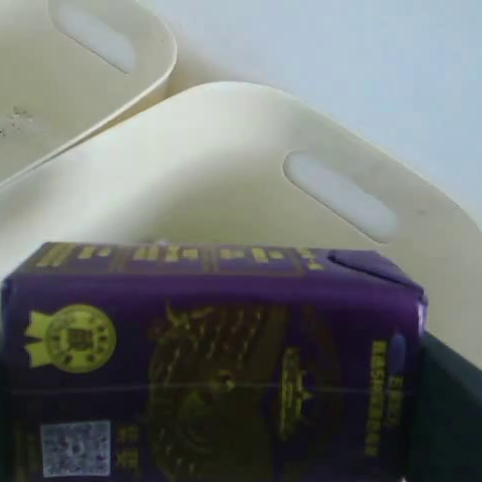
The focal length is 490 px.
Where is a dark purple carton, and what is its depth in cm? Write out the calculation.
Position in the image: (174, 364)
Edge pixels: (3, 362), (416, 362)
Apparent size = 416 - 3 = 413 px
Real size: about 7.7 cm
Distance = focal length * real size / apparent size = 490 * 7.7 / 413 = 9.1 cm
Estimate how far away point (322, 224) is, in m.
0.305
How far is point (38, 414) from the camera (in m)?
0.090
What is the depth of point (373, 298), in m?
0.093
